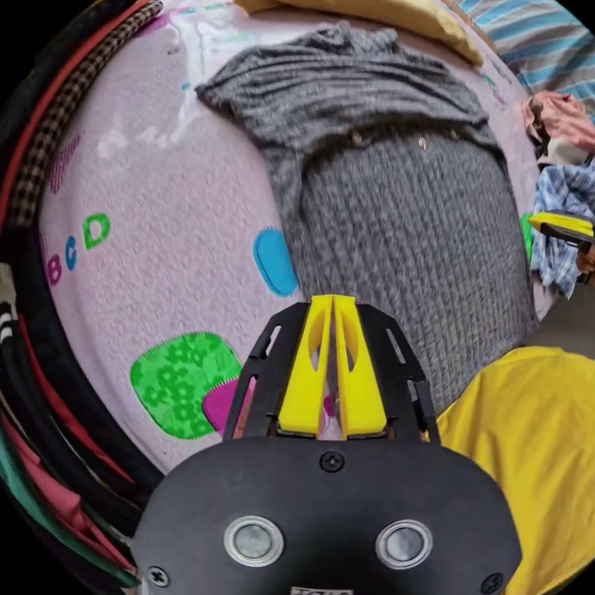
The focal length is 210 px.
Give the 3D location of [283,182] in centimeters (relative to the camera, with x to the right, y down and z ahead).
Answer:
(-1.5, -10.0, 17.1)

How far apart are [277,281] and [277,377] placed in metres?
0.13

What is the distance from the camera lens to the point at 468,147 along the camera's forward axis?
0.20 metres

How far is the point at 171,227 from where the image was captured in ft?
0.58

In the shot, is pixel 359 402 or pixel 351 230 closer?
pixel 359 402

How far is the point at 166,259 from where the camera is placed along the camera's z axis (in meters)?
0.18

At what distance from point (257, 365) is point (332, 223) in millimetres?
154

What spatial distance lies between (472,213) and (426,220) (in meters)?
0.10

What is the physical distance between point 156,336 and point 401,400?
211 mm

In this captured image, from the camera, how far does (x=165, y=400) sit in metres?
0.18

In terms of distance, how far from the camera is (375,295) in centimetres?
20.4

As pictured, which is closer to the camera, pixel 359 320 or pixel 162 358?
pixel 359 320

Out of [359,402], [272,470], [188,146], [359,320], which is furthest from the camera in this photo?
[188,146]

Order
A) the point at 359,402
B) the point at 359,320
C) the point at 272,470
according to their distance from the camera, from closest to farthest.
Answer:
the point at 272,470 → the point at 359,402 → the point at 359,320

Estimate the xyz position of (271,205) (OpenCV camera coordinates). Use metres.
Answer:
(-0.026, -0.085, 0.188)

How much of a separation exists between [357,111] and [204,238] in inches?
7.91

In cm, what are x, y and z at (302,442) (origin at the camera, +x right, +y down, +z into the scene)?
(0.0, 4.0, 5.1)

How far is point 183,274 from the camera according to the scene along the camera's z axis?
184mm

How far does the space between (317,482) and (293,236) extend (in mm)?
173

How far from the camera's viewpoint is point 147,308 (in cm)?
17.9

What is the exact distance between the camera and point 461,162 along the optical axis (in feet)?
0.67

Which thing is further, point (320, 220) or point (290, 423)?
point (320, 220)

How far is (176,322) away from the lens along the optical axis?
186 millimetres
